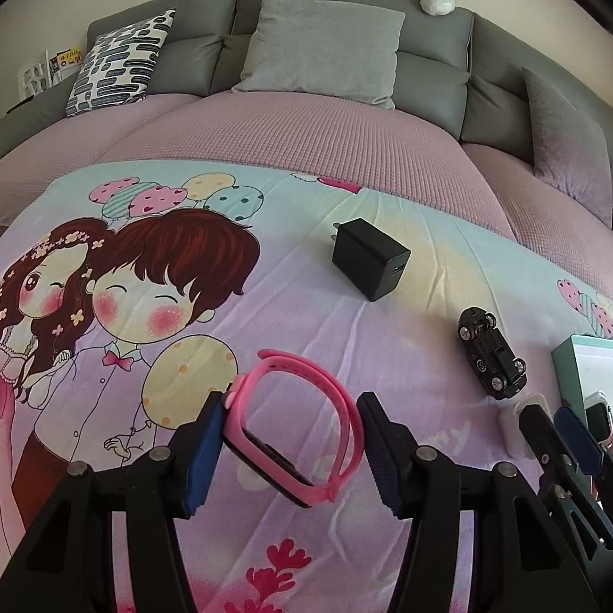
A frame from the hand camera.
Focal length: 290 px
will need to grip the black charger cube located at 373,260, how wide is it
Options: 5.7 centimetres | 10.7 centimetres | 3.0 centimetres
5.7 centimetres
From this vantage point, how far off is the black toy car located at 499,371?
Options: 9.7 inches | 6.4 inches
6.4 inches
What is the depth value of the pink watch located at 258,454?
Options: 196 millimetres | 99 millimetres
99 millimetres
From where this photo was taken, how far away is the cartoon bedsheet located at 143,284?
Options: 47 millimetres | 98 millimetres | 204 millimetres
204 millimetres
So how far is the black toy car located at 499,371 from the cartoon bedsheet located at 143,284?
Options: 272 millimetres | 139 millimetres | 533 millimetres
272 millimetres
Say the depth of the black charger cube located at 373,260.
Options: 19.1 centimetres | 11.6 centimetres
19.1 centimetres
